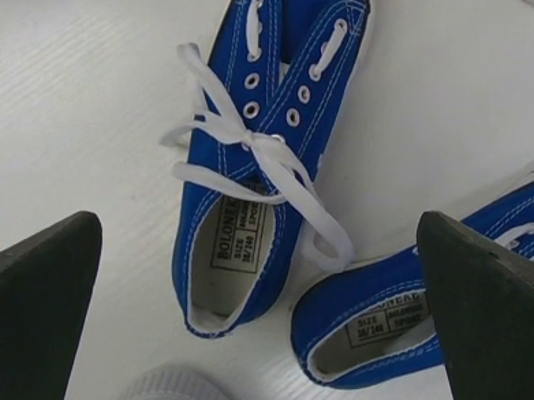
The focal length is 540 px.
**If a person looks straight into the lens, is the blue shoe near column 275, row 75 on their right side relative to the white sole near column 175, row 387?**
no

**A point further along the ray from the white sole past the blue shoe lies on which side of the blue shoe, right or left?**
right

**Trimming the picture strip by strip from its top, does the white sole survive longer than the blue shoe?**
yes

